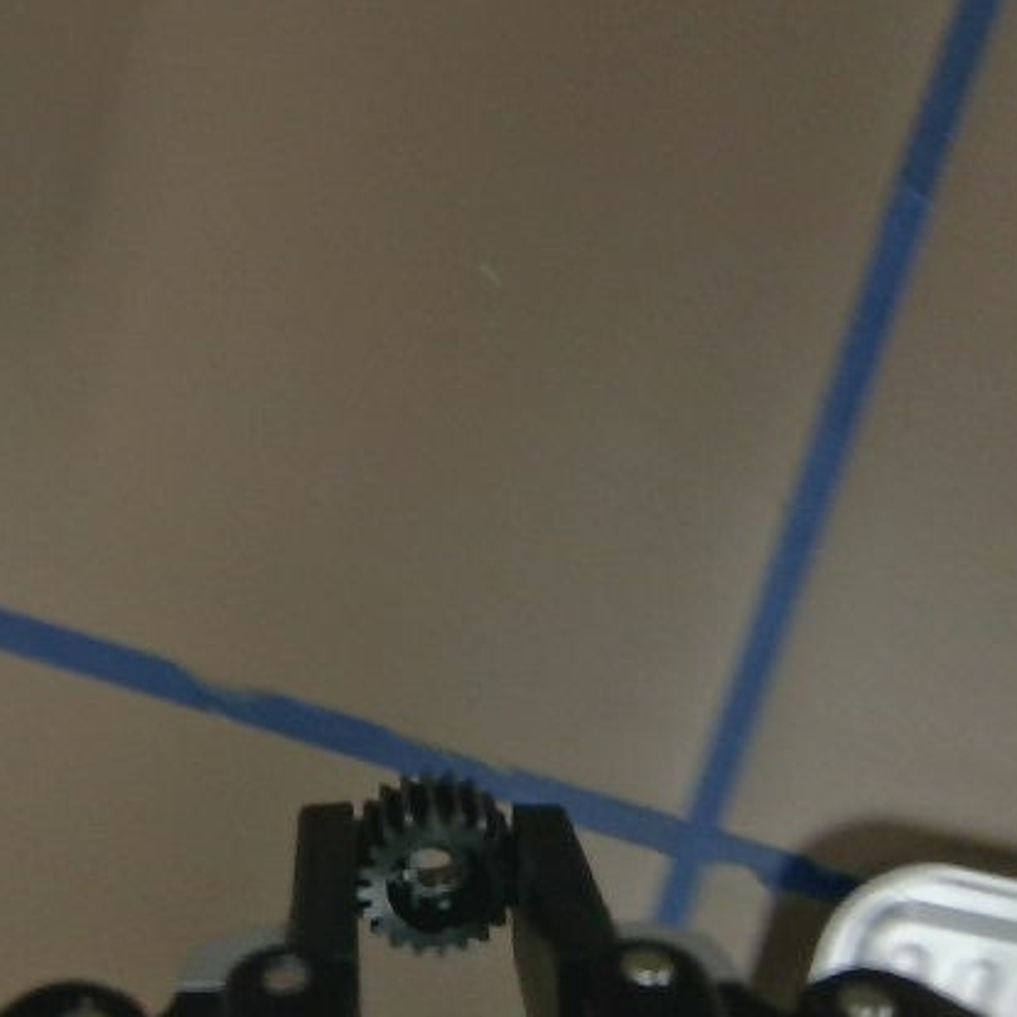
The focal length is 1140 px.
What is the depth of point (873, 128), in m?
0.259
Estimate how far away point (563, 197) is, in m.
0.258
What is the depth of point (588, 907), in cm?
12.9
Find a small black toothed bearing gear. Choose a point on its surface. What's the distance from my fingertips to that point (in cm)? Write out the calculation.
Where the fingertips would meet: pixel (432, 878), depth ≈ 16.0 cm
Small black toothed bearing gear: pixel (433, 836), depth ≈ 15.0 cm
Ahead = object depth − fingertip depth = 15.0 − 16.0 = -1.0 cm
Right of the fingertips ≈ -0.1 cm
Down from the fingertips ≈ -0.9 cm
Distance = √(ahead² + right² + down²) = √((-1.0)² + (-0.1)² + (-0.9)²) = 1.3 cm
